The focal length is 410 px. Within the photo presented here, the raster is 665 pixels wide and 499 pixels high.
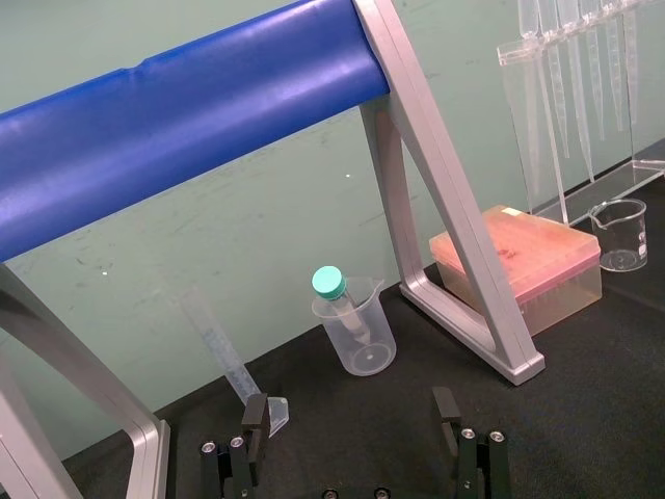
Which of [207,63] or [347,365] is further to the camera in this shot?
[347,365]

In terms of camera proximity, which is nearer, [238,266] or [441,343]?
[441,343]

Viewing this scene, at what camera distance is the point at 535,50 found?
268 millimetres

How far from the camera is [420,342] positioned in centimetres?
36.2

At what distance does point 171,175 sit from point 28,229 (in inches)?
3.28

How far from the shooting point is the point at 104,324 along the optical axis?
676 millimetres

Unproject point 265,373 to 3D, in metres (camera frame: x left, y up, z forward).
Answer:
(0.070, -0.123, 0.409)

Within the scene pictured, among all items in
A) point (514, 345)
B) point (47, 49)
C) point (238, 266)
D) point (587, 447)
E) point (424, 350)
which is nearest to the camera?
point (587, 447)

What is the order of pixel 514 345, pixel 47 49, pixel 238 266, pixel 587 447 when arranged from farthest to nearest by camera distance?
pixel 238 266
pixel 47 49
pixel 514 345
pixel 587 447

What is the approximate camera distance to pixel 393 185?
13.66 inches

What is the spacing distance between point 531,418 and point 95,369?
13.15 inches

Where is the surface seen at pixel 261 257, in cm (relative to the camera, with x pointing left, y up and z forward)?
(12.7, -1.3, 70.1)

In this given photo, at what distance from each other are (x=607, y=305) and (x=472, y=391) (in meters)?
0.120

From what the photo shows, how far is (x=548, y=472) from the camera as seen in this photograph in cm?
22.2

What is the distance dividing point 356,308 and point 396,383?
7.1 cm

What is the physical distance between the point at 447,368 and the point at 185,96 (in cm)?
26.6

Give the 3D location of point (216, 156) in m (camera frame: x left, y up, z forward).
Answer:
(0.070, 0.054, 0.240)

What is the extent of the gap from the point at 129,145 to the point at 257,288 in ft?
1.658

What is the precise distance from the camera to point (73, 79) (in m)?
0.548

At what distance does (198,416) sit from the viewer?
407 mm

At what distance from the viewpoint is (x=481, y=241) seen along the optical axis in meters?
0.256

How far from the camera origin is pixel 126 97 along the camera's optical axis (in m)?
0.228
